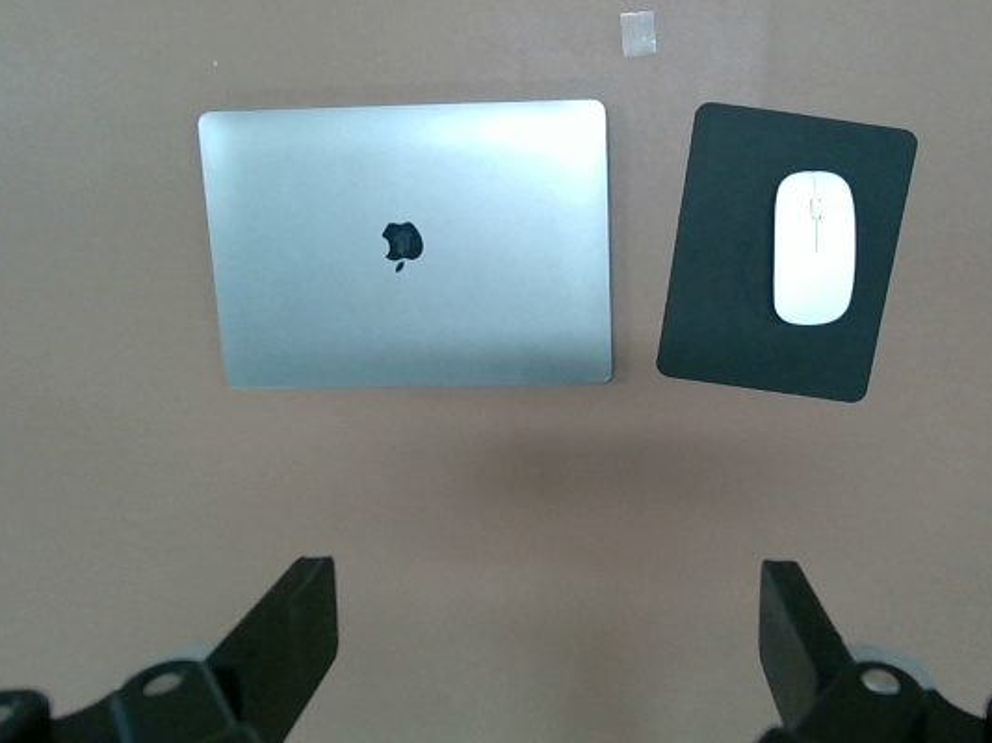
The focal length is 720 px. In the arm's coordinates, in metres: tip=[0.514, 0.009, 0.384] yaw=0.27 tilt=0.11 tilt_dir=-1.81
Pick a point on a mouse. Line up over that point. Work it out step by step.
Mouse: at (814, 199)
Spot straight below the gripper: (608, 294)
Gap right in the picture ≈ 0.148 m
Gap up in the picture ≈ 0.067 m
Picture right, in the arm's axes = (cos(yaw), sin(yaw)) = (cos(0.27), sin(0.27)) = (0.964, 0.267)
Picture up, in the arm's axes = (-sin(yaw), cos(yaw)) = (-0.267, 0.964)
Move = gap right × picture right + gap up × picture up = 0.148 × (0.964, 0.267) + 0.067 × (-0.267, 0.964) = (0.125, 0.104) m
New position = tip + move = (0.514, 0.009) + (0.125, 0.104) = (0.639, 0.113) m
Length of the move = √(0.125² + 0.104²) = 0.163 m
Lined up before moving (within 0.02 m)? 0.163 ≥ 0.02, so no
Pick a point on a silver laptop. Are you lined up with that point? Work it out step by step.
Silver laptop: at (400, 246)
Spot straight below the gripper: (608, 294)
Gap right in the picture ≈ -0.154 m
Gap up in the picture ≈ 0.039 m
Picture right, in the arm's axes = (cos(yaw), sin(yaw)) = (cos(0.27), sin(0.27)) = (0.964, 0.267)
Picture up, in the arm's axes = (-sin(yaw), cos(yaw)) = (-0.267, 0.964)
Move = gap right × picture right + gap up × picture up = -0.154 × (0.964, 0.267) + 0.039 × (-0.267, 0.964) = (-0.159, -0.004) m
New position = tip + move = (0.514, 0.009) + (-0.159, -0.004) = (0.355, 0.005) m
Length of the move = √((-0.159)² + (-0.004)²) = 0.159 m
Lined up (within 0.02 m)? 0.159 ≥ 0.02, so no
